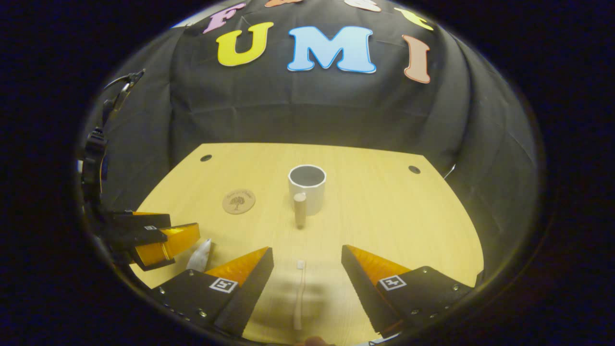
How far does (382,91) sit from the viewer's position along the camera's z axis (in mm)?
492

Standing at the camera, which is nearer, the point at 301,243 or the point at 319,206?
the point at 301,243

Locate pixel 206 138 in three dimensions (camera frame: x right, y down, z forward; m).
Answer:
(-0.614, -0.263, 0.760)

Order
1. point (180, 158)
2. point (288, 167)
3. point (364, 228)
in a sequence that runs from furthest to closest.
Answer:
point (180, 158) > point (288, 167) > point (364, 228)

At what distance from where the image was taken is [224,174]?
18.82 inches

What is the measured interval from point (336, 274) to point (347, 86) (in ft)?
2.265

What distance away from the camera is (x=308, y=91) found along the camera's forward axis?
553 millimetres

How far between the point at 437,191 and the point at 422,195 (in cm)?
10.0

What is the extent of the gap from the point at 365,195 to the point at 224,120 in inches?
30.67

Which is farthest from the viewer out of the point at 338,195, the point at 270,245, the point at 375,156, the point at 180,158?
the point at 180,158

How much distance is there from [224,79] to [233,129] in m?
0.324

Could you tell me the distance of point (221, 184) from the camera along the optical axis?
43.6 centimetres

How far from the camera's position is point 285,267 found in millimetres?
246

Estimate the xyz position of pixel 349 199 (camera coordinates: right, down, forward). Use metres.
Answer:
(0.110, 0.069, 0.403)

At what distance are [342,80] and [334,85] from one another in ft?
0.145

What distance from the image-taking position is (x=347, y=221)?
34.4 centimetres

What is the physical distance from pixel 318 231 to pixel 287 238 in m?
0.071

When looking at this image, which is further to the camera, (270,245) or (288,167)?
(288,167)

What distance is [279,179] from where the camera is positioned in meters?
0.466

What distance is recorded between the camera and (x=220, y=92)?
1.912 ft

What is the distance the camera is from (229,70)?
50.5 cm

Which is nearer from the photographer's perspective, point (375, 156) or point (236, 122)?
point (375, 156)

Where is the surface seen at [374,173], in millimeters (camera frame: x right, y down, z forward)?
(226, -13, 503)
